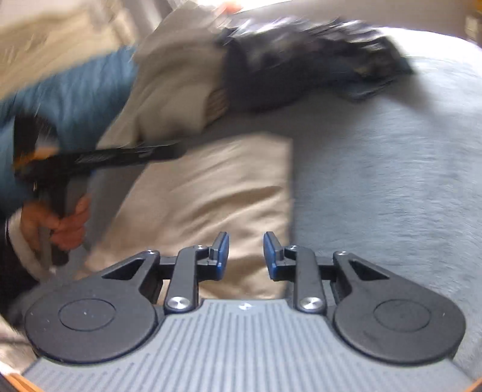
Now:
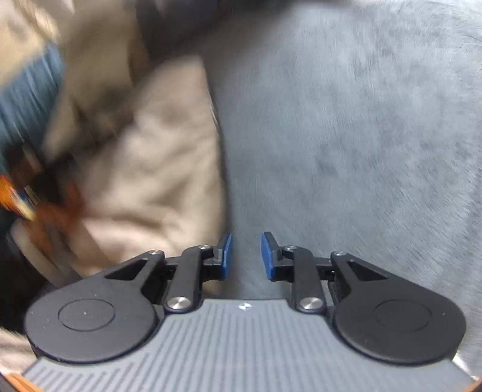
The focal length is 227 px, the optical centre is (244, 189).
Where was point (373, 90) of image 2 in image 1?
[435, 214]
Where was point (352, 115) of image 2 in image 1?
[413, 235]
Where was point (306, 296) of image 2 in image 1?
on the gripper
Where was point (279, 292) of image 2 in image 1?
hidden
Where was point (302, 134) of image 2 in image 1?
[368, 243]
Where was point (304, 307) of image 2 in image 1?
on the gripper
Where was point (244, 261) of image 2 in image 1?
hidden
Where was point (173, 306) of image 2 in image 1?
on the gripper
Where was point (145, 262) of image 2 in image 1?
on the gripper
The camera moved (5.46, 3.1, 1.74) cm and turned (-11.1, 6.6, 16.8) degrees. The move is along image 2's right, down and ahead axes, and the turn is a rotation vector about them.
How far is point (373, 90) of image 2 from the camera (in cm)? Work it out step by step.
In image 1: (435, 214)
Lens distortion: too large to triangulate
Depth ≈ 18.9 cm
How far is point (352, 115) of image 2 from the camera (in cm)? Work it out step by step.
In image 1: (413, 235)
Lens distortion: too large to triangulate
Depth ≈ 19.1 cm
